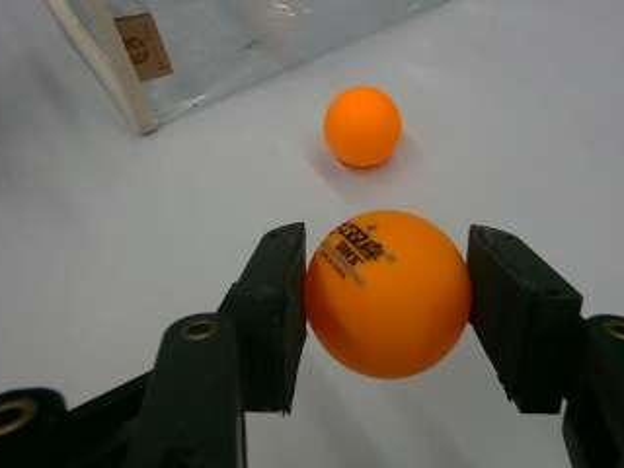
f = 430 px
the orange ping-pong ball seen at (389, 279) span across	32 millimetres
